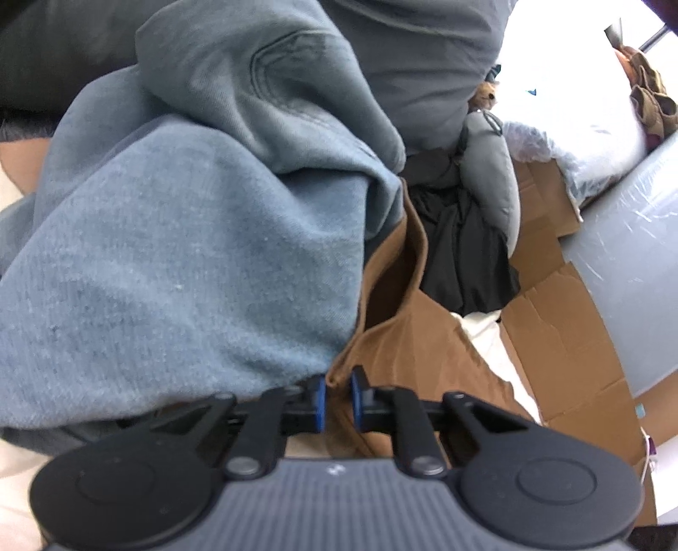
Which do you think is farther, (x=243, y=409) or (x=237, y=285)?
(x=237, y=285)

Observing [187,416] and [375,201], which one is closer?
[187,416]

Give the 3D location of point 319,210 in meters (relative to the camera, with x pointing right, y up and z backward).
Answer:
(-0.008, 0.041, -0.144)

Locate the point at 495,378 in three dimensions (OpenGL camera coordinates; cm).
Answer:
(22.8, -11.4, -40.2)

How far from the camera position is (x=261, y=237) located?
12.3cm

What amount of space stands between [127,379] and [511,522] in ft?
0.328

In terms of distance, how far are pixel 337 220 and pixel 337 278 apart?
2.6 centimetres

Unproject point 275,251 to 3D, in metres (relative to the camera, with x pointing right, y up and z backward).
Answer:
(-0.025, 0.020, -0.127)

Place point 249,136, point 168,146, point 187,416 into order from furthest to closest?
point 249,136 → point 168,146 → point 187,416

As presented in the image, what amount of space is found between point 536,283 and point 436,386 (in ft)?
1.561

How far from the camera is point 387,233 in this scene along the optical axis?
0.190 meters

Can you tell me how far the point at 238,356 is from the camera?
0.390 ft

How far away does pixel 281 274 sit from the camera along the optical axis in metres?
0.130

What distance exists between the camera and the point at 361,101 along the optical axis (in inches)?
7.16

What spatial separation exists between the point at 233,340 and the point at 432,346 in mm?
215

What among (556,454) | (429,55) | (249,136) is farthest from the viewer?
(429,55)

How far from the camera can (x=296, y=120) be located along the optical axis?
15.3cm

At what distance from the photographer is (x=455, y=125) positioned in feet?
1.311

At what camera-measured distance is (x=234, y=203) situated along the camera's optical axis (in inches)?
4.59

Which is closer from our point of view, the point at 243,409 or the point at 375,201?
the point at 243,409

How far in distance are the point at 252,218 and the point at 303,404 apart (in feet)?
0.241

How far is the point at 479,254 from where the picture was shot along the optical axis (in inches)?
15.56

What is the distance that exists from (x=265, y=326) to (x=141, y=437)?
75mm
